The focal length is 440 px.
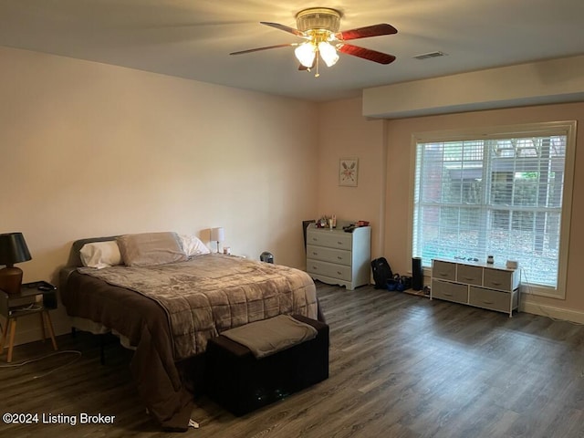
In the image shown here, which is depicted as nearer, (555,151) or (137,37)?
(137,37)

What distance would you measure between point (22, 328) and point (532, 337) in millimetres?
4698

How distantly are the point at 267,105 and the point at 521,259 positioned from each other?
362 centimetres

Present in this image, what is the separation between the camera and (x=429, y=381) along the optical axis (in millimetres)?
3227

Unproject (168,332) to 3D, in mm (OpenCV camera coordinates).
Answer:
(-783, 720, 2758)

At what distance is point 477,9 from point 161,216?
3.56 m

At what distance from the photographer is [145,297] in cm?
298

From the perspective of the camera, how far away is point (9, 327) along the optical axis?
12.3 ft

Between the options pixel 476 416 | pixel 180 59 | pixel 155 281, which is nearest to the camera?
pixel 476 416

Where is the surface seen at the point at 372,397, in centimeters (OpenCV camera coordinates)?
(55, 122, 298)

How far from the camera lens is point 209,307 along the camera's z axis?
9.82ft

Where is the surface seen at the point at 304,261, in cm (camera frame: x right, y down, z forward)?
(19, 64, 654)

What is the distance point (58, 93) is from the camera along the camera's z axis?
4.00 m

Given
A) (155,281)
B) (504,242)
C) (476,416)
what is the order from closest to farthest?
(476,416)
(155,281)
(504,242)

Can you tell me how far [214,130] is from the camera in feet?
17.1

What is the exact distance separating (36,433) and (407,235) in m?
4.61

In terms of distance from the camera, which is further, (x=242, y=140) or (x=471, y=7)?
(x=242, y=140)

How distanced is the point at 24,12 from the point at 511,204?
16.1 feet

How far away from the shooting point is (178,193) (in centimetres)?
493

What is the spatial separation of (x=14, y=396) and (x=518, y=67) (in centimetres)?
508

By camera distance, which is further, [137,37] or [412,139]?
[412,139]

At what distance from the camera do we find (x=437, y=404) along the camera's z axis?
290cm

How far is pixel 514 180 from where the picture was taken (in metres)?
4.92
